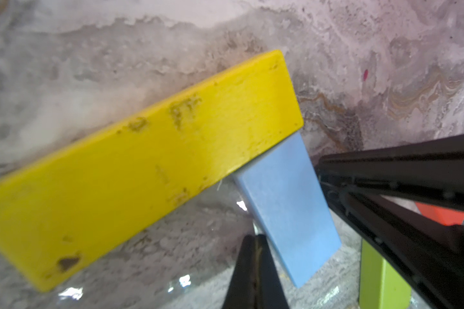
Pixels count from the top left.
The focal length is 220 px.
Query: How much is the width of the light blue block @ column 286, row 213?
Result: Around 2.9 centimeters across.
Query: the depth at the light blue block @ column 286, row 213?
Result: It's about 8.4 centimeters away.
